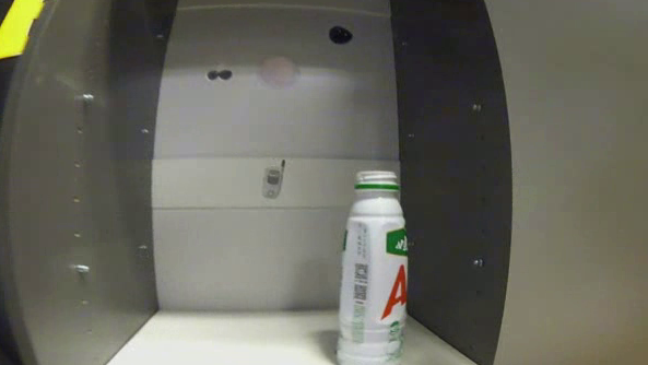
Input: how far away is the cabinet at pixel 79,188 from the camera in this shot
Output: 25.0 centimetres
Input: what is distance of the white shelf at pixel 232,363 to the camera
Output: 28.1 centimetres
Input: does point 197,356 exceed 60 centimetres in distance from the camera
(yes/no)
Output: no
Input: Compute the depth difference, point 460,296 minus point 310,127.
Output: -17.8 centimetres
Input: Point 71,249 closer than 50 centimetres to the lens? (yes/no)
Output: yes
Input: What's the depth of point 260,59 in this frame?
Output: 50.1 centimetres
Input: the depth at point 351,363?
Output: 27.3 centimetres
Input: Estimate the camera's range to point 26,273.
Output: 16.4 centimetres
